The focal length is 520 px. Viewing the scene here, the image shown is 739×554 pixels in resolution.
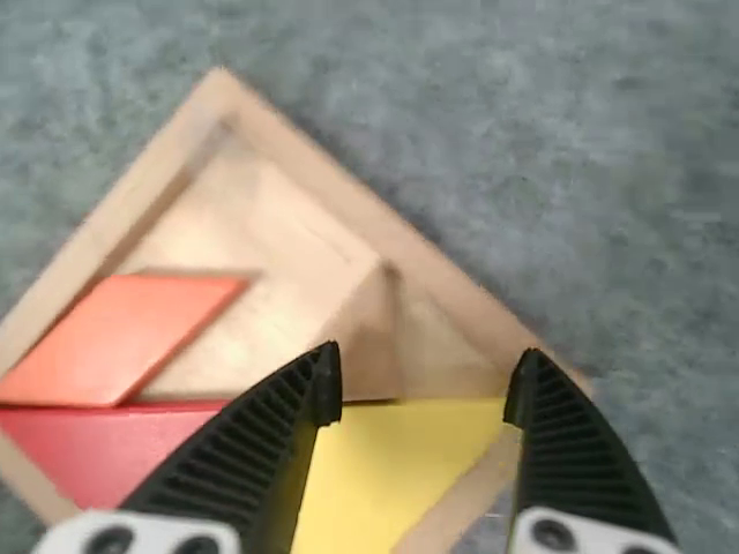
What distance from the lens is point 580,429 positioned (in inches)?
3.88

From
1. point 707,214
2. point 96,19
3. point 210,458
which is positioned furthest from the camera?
point 96,19

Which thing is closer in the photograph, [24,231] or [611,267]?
[611,267]

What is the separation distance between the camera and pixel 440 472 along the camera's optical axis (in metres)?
0.14

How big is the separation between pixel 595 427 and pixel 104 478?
13.3 cm

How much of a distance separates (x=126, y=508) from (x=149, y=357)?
3.05 inches

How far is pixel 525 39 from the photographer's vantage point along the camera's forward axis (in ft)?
0.49

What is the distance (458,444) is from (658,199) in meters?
0.09

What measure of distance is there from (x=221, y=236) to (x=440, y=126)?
0.07 metres

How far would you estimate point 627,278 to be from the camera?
0.14m

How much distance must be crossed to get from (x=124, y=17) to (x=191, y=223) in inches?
2.77

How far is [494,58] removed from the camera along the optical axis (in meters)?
0.15

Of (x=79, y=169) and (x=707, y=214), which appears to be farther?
(x=79, y=169)

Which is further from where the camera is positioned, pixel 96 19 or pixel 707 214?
pixel 96 19

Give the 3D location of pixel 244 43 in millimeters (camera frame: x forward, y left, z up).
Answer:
(160, 37, 69)

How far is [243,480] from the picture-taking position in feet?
0.29

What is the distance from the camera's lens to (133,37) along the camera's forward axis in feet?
0.54

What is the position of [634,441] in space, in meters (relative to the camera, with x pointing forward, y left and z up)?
(0.145, -0.074, -0.047)

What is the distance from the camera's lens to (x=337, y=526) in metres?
0.15

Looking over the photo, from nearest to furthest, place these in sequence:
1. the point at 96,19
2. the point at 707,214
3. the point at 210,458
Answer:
the point at 210,458 → the point at 707,214 → the point at 96,19

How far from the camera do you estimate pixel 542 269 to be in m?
0.15

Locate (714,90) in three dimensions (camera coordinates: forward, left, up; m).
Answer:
(0.143, -0.095, 0.049)

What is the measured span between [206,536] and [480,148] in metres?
0.12
